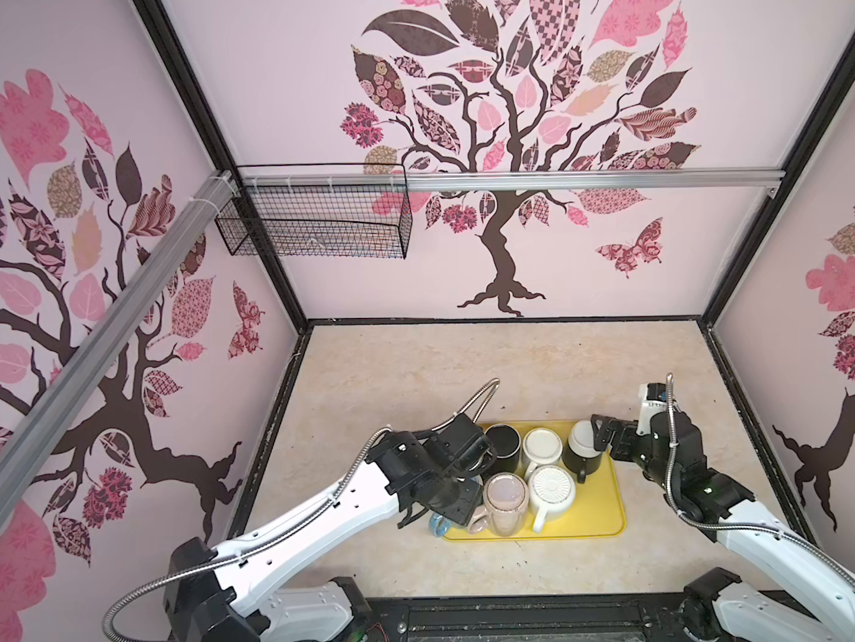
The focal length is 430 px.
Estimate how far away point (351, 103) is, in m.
0.837
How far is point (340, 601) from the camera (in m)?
0.627
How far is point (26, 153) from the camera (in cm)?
52.6
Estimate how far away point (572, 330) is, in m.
1.234
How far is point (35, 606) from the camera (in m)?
0.531
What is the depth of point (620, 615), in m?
0.767
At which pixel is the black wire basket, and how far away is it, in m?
(273, 209), 0.966 m
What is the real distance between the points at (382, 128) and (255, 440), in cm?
77.1
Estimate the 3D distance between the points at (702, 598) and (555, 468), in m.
0.316
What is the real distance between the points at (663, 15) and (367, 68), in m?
0.529
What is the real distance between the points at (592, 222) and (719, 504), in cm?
72.4
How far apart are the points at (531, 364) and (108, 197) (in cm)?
88.5
